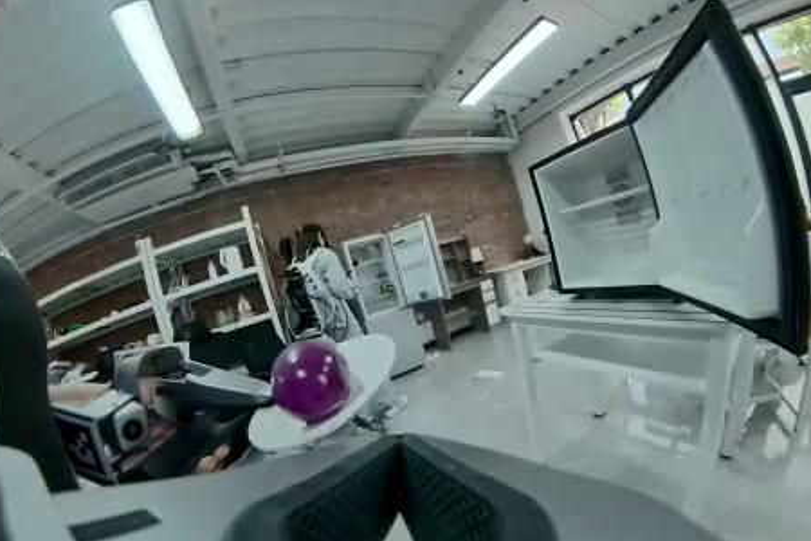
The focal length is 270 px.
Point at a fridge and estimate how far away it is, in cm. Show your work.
Location: (397, 267)
Opposite edges: (384, 232), (424, 353)
Apparent span = sqrt((424 - 384)^2 + (353 - 232)^2) = 127 px
Real span: about 135.7 cm
Depth = focal length * real span / apparent span = 270 * 135.7 / 127 = 288.5 cm
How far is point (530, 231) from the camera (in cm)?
421.3
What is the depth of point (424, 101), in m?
2.597
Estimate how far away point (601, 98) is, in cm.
267.2
